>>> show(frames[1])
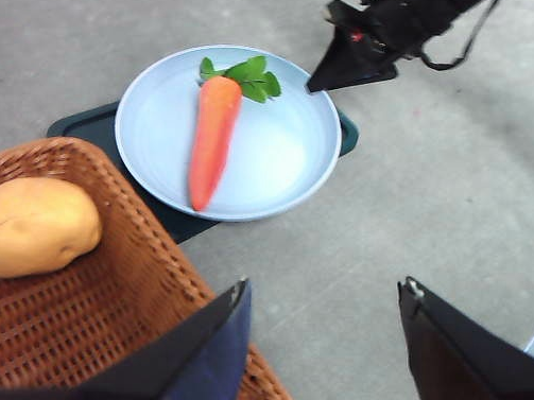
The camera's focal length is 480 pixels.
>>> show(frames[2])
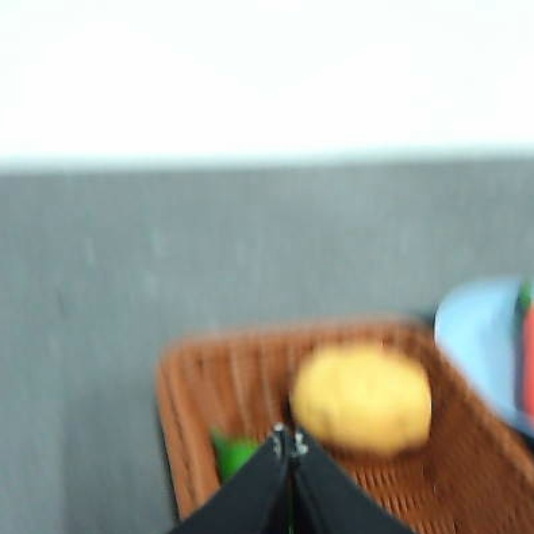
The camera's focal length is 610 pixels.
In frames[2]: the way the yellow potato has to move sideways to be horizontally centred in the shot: left.
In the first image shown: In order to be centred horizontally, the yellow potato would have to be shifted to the right.
